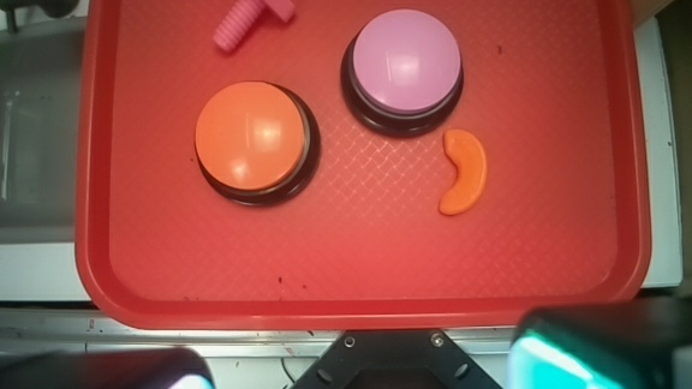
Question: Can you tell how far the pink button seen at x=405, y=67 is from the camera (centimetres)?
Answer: 25.4

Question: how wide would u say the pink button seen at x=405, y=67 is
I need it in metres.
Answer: 0.072

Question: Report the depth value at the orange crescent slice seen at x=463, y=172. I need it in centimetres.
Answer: 28.0

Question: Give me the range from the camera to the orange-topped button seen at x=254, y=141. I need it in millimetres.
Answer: 252

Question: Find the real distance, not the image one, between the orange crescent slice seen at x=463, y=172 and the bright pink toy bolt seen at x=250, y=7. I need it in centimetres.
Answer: 19.0

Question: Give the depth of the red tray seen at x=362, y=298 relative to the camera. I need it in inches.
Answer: 11.2

